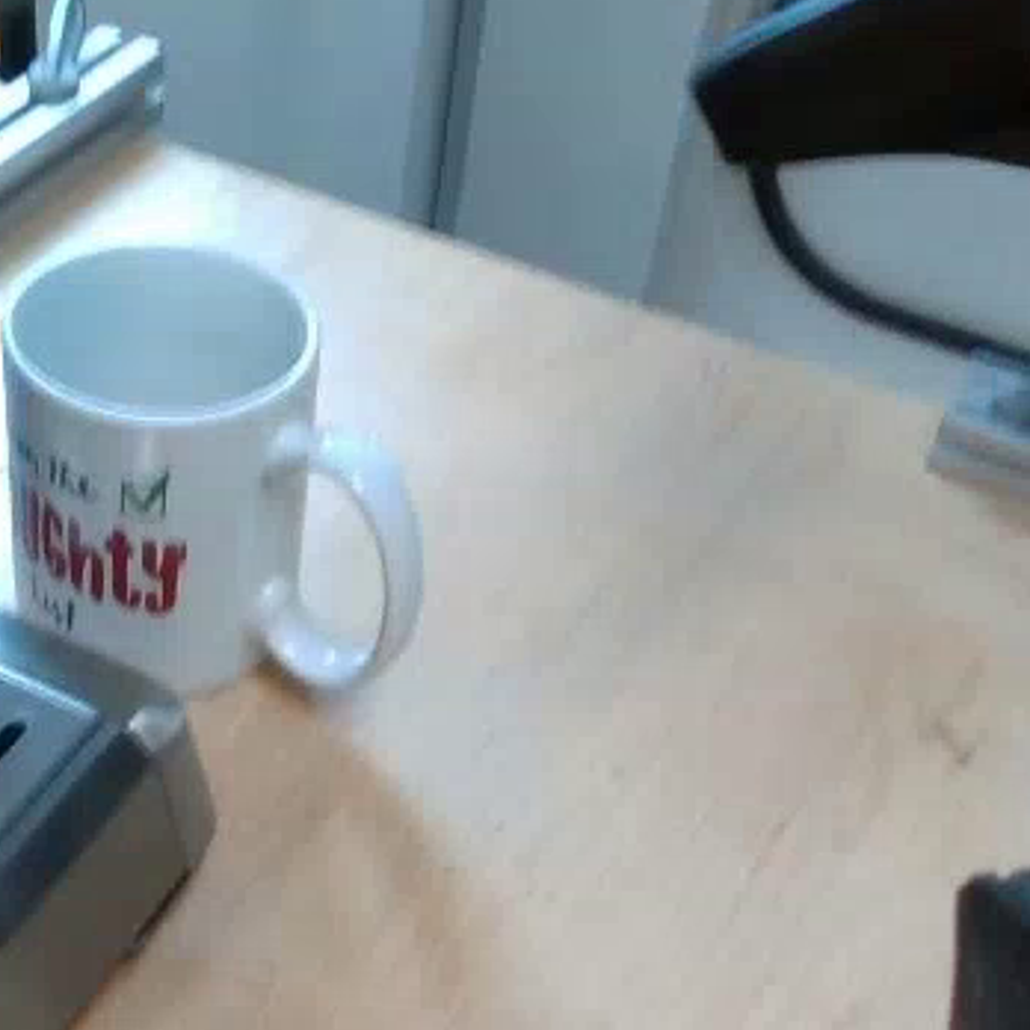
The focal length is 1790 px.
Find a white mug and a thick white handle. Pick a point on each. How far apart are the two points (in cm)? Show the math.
White mug: pixel (158, 362), depth ≈ 50.1 cm
Thick white handle: pixel (330, 664), depth ≈ 49.0 cm
Difference across the image ≈ 9.7 cm
Depth difference = 50.1 − 49.0 = 1.1 cm
Straight-line distance = √(difference across the image² + depth difference²) = √(9.7² + 1.1²) = 9.8 cm
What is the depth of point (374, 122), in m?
1.410
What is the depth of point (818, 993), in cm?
43.2
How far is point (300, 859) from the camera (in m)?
0.452
